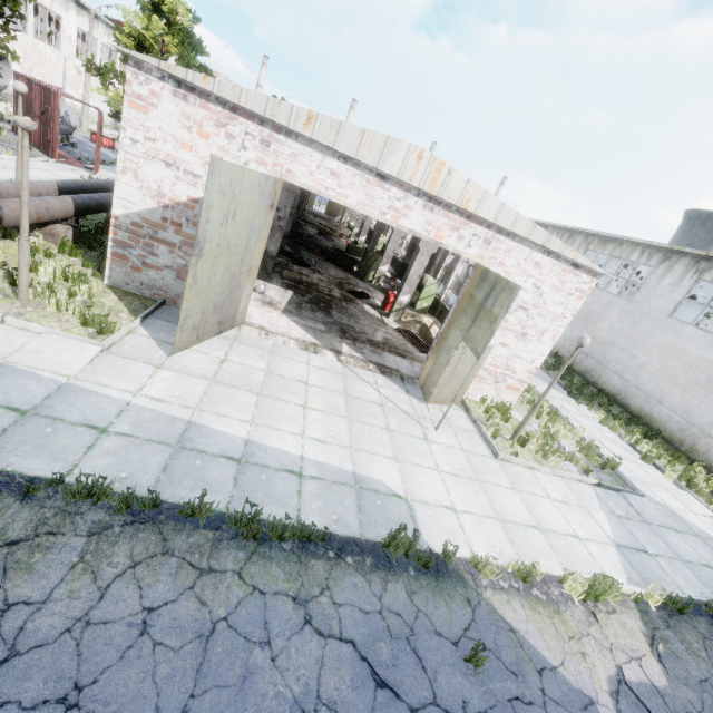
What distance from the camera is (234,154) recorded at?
812cm

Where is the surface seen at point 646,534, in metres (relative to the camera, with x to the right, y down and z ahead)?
(6.96, 4.26, 8.55)

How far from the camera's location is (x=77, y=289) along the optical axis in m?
7.93

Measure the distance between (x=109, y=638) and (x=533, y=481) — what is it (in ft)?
27.9

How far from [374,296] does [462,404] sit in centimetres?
936

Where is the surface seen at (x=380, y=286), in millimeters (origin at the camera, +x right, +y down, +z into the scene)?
(1461, -4248, 21750)

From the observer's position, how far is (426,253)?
49.1 ft

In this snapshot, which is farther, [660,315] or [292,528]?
[660,315]

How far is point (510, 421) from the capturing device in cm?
1141

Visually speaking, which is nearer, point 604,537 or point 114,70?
point 604,537

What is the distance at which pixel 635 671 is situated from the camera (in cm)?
513

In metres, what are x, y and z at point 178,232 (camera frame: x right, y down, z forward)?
(-4.36, -3.05, 8.74)

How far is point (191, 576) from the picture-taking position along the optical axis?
13.1 feet

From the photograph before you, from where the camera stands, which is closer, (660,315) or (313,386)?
(313,386)

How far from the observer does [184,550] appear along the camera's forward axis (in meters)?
4.21

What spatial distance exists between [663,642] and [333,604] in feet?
18.8

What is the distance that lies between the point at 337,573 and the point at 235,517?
152 centimetres

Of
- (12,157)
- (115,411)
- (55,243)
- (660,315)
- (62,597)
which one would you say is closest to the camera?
(62,597)

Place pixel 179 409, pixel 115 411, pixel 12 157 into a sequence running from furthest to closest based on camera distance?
pixel 12 157 > pixel 179 409 > pixel 115 411

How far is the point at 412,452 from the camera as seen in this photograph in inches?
307

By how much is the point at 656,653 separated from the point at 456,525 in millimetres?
3421

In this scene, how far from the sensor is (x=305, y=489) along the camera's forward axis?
226 inches

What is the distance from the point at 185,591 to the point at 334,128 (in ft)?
28.5
